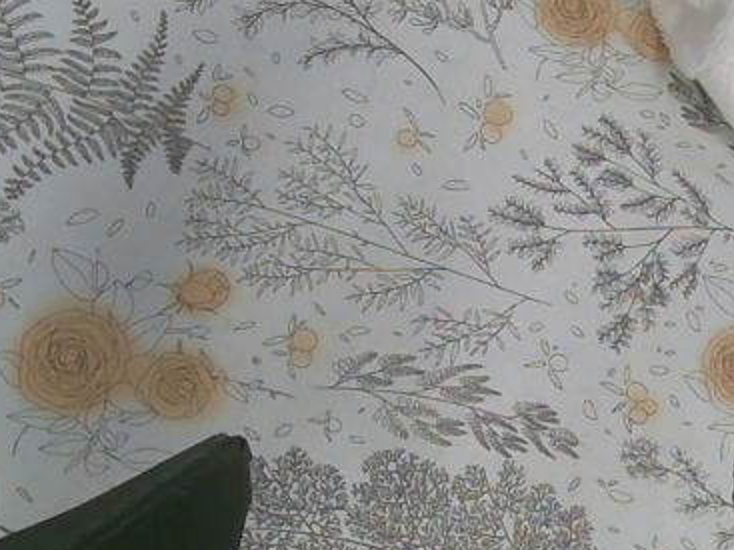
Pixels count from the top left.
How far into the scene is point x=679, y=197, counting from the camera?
37.7 cm
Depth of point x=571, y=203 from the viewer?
37.5 cm
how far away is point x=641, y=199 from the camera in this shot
37.6 cm
